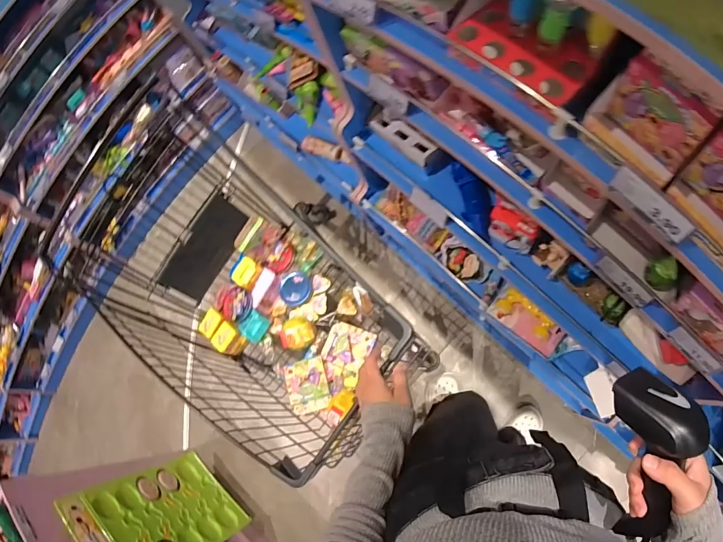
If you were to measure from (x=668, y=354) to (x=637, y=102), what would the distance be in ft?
1.84

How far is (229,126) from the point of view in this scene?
6.210ft

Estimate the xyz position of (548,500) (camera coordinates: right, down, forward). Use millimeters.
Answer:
(178, 232, 350)

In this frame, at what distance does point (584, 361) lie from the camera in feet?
2.92

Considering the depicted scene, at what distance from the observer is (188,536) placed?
41.35 inches

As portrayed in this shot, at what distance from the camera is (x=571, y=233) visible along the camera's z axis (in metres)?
0.55

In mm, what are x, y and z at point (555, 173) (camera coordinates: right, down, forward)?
(283, -154, 581)

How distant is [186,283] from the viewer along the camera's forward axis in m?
1.04

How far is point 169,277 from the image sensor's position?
1.00m

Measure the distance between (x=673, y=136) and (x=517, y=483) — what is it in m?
0.39

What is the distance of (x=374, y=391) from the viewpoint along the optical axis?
0.56 m

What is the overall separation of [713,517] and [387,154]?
867 mm

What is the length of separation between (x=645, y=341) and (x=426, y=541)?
662 millimetres

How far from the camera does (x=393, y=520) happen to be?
16.79 inches

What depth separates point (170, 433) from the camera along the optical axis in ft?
5.25

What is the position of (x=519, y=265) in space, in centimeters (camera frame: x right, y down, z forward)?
(30.0, -1.3, 77.2)

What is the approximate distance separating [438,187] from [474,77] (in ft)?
1.42
